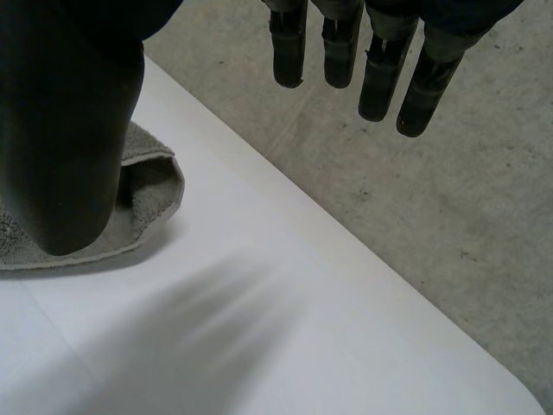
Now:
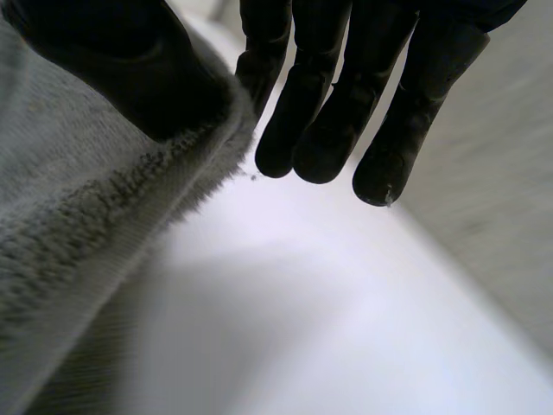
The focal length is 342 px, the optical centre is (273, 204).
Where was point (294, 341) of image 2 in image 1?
[239, 287]
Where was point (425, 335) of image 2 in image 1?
[339, 278]
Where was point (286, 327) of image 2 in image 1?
[230, 277]
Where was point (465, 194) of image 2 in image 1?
[355, 167]
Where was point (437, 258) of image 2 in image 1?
[340, 224]
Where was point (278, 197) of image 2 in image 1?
[203, 179]
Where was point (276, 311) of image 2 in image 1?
[220, 266]
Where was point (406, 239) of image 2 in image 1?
[314, 210]
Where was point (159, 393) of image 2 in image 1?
[138, 329]
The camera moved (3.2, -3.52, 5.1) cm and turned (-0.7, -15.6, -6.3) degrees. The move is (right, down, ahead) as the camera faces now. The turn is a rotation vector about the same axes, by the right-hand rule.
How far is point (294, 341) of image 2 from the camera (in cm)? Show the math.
Same point in image 1: (239, 287)
Lens distortion: small
Corrected for the turn = (239, 287) rotated by (0.7, 15.6, 6.3) degrees = (324, 284)
Disparity in y = 284 - 341 = -57 px
Pixels from centre = 284 - 204 = 80 px
Depth = (focal length * move down - pixels from centre * move ahead) / disparity = (342 * (-3.52) - 80 * 5.1) / (-57) = (-1203.84 - 408) / (-57) = -1611.84 / (-57) = 28.3 cm
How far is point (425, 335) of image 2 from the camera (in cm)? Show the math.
Same point in image 1: (339, 278)
Lens distortion: small
Corrected for the turn = (339, 278) rotated by (0.7, 15.6, 6.3) degrees = (434, 293)
Disparity in y = 293 - 335 = -42 px
Pixels from centre = 293 - 204 = 89 px
Depth = (focal length * move down - pixels from centre * move ahead) / disparity = (342 * (-3.52) - 89 * 5.1) / (-42) = (-1203.84 - 453.9) / (-42) = -1657.74 / (-42) = 39.5 cm
